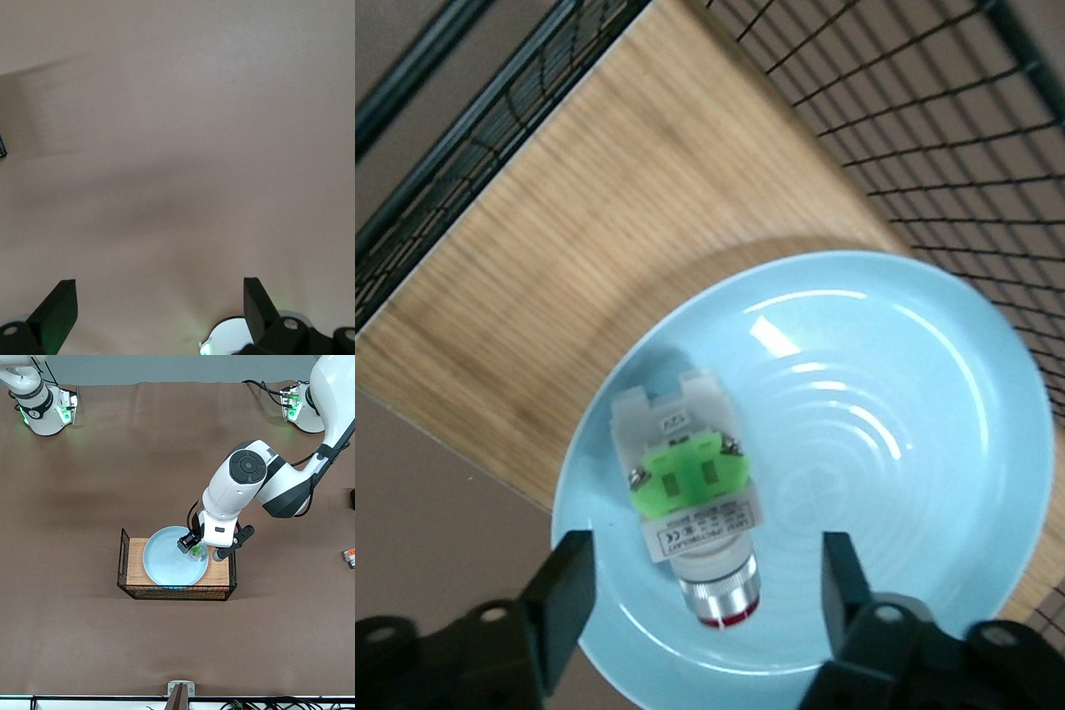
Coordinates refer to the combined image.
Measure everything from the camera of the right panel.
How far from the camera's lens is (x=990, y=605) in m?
0.221

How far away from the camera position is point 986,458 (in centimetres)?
21.9

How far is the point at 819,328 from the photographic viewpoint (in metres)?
0.191

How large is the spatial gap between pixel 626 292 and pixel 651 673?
0.447ft

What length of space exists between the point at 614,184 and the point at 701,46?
4.8 cm

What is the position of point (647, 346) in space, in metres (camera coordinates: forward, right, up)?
(0.171, -0.018, 0.002)

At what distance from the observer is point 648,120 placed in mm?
173

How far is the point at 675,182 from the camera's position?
0.586 ft

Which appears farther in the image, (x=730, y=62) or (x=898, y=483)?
(x=898, y=483)

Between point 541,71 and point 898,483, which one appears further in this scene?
point 898,483

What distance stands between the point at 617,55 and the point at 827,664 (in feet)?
0.533

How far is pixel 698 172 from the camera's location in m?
0.179

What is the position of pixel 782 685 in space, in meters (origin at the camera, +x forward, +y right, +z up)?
(0.227, 0.030, -0.133)

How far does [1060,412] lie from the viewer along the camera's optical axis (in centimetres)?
22.9

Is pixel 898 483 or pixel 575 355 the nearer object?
pixel 575 355

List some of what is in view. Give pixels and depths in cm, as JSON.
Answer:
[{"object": "red button", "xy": [686, 495], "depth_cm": 16.5}]

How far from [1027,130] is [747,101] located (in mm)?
91

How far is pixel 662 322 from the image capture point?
6.57 inches
